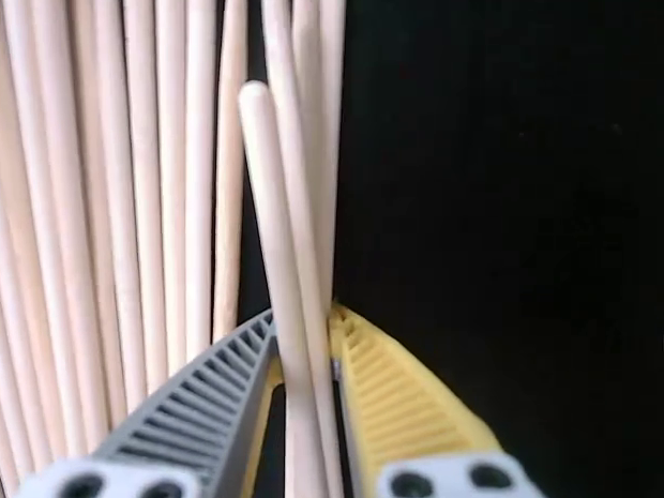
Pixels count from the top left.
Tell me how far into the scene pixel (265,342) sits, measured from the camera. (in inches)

Approximately 4.5 in

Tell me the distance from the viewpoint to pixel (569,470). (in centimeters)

Approximately 16.3 cm

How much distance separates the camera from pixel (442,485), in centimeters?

Approximately 7.3 cm

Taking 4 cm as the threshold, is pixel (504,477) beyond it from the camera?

Yes

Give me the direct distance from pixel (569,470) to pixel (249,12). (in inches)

Approximately 6.6 in

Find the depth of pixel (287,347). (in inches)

Approximately 4.6 in

